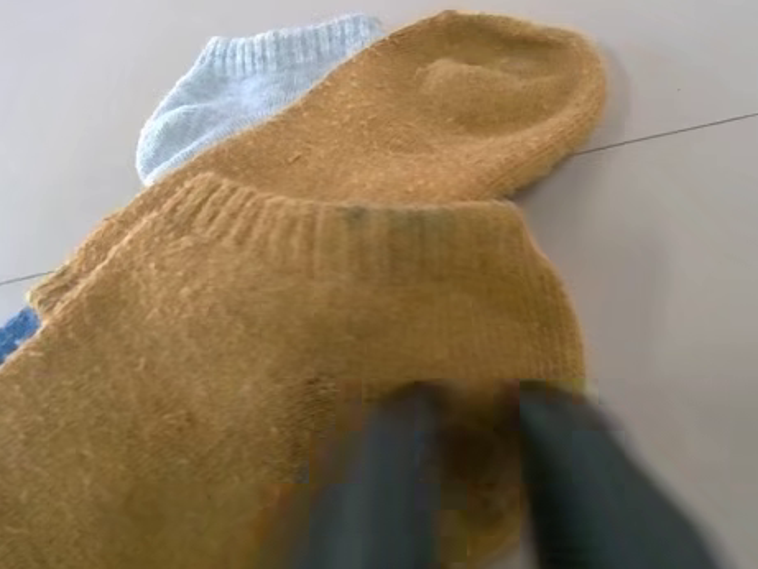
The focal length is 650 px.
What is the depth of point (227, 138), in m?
0.16
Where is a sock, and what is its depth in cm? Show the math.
Pixel: (244, 79)
Edge pixels: (140, 134), (352, 15)
Apparent span = √((352 − 140)² + (134 − 15)²) = 243 px
Physical span ≈ 7.7 cm
Distance from the camera = focal length × physical span / apparent span = 650 × 7.7 / 243 = 20.6 cm
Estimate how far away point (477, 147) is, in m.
0.15
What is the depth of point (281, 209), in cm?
11.2
